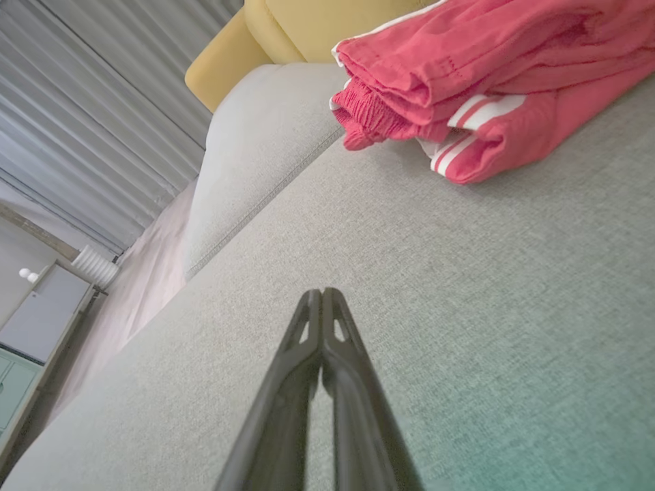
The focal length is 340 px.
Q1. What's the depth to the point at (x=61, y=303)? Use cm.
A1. about 241.9cm

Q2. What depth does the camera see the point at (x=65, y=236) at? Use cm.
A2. about 327.0cm

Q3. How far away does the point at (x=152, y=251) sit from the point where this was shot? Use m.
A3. about 2.749m

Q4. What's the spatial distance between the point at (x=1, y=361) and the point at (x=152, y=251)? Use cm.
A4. about 122.0cm

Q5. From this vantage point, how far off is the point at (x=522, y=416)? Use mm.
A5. about 117mm

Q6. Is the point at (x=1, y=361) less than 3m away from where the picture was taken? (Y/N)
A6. Y

